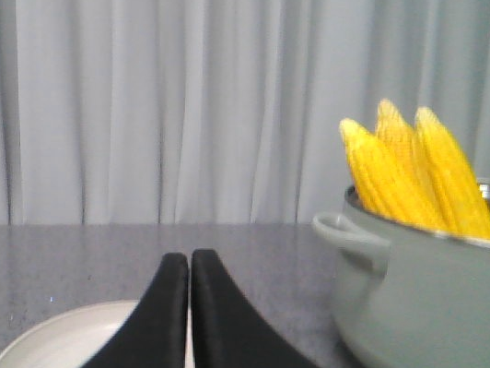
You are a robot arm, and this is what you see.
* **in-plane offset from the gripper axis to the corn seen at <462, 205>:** Right: 254 mm, down: 115 mm
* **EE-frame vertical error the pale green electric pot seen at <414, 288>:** Down: 119 mm
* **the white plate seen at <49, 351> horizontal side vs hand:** Left
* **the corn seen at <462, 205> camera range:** 419 mm
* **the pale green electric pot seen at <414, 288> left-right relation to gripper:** Right
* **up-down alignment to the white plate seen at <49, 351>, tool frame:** Down: 200 mm
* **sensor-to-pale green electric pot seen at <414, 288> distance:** 311 mm
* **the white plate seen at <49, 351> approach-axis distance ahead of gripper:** 187 mm
